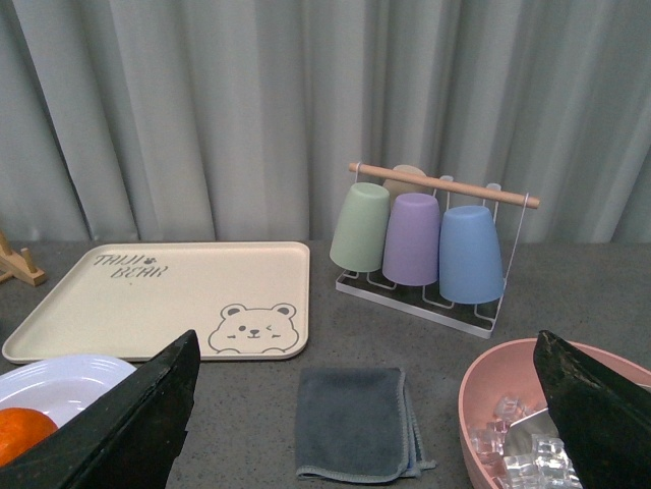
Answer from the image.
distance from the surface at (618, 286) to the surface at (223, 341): 60.7 centimetres
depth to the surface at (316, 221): 76.9 centimetres
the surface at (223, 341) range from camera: 52.7 centimetres
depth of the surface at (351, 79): 62.4 centimetres
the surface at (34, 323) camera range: 56.2 centimetres
